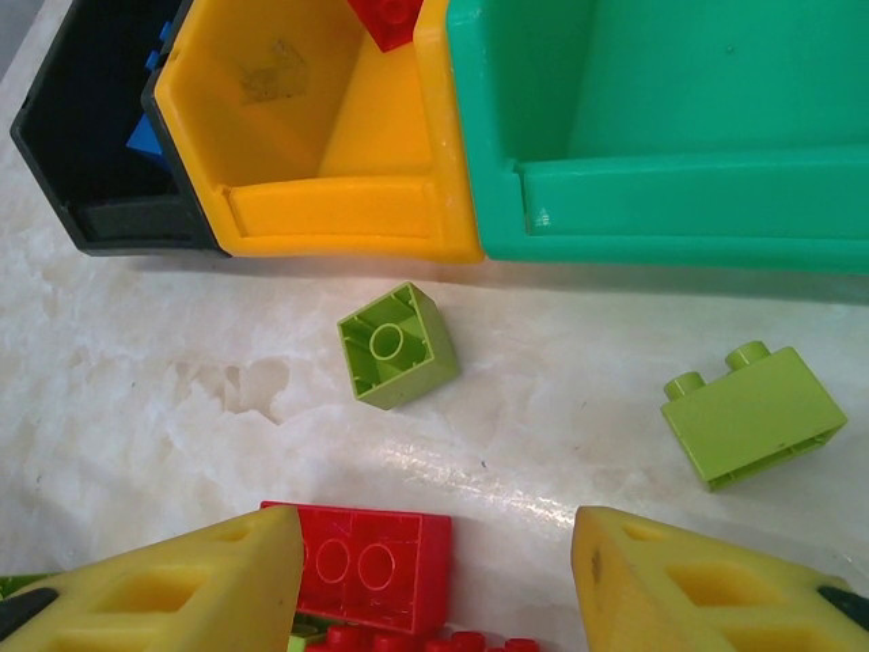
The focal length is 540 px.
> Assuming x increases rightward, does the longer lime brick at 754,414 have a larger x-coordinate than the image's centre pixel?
Yes
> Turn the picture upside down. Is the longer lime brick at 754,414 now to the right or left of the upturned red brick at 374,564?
Left
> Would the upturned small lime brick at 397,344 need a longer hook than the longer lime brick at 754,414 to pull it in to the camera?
Yes
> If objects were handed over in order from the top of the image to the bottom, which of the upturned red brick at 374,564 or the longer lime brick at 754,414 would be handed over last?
The upturned red brick
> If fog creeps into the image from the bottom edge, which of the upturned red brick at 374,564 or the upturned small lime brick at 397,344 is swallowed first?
The upturned red brick
